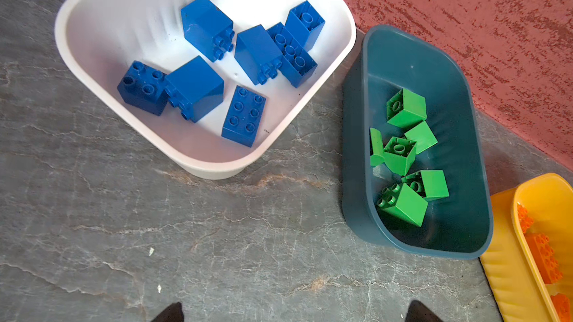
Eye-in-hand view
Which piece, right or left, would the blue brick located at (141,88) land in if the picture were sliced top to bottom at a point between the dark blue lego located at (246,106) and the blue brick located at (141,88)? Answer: Left.
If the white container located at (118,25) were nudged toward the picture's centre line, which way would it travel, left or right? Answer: Right.
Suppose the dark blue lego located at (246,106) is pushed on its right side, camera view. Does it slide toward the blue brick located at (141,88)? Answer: Yes.
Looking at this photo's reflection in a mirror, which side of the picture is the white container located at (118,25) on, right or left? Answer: Right.
